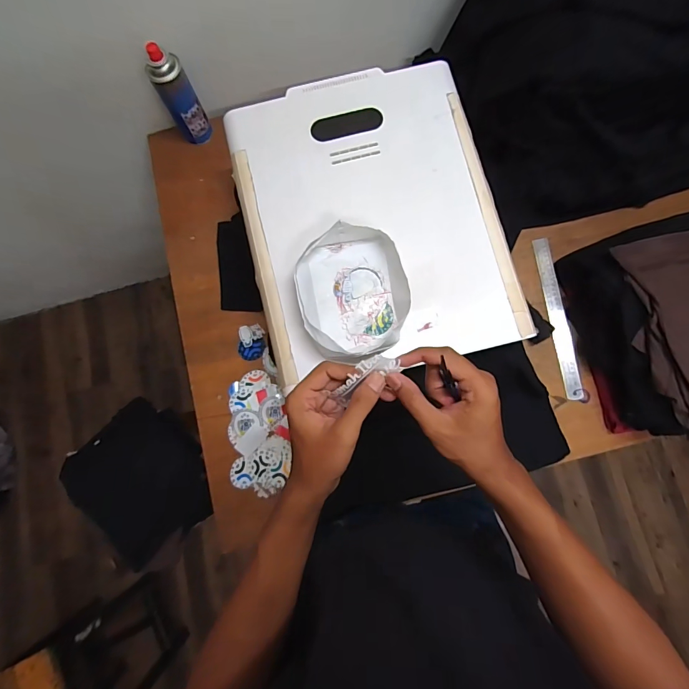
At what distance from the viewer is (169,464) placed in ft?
3.112

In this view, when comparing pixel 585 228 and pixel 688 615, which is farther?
pixel 688 615

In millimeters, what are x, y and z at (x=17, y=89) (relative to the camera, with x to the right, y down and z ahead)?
(-1053, -822, 1196)

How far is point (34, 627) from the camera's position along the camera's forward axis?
4.672 ft

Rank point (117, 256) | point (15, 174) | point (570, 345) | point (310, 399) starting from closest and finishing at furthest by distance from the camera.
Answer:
1. point (310, 399)
2. point (570, 345)
3. point (15, 174)
4. point (117, 256)

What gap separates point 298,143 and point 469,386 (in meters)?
0.519

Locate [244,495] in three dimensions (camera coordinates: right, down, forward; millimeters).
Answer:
(-187, 281, 693)

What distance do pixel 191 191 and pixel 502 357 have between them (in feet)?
2.406

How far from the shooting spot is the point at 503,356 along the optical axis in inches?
26.09

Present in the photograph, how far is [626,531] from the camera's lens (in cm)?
137.6

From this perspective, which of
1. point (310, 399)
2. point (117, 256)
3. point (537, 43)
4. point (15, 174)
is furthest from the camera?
point (117, 256)

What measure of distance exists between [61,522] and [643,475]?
229.7 centimetres

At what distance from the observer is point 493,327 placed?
0.569 metres

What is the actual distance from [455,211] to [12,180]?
1517 millimetres

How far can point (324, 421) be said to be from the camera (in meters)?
0.346

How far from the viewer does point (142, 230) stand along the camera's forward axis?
1.679 meters

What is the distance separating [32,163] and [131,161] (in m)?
0.353

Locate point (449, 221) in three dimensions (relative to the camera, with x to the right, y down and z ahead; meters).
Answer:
(0.168, -0.197, 0.594)

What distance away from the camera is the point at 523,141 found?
65.9 cm

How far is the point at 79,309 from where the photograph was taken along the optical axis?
5.198ft

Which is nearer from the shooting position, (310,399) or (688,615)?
(310,399)

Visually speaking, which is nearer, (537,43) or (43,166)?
(537,43)

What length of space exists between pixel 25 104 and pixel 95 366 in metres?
0.940
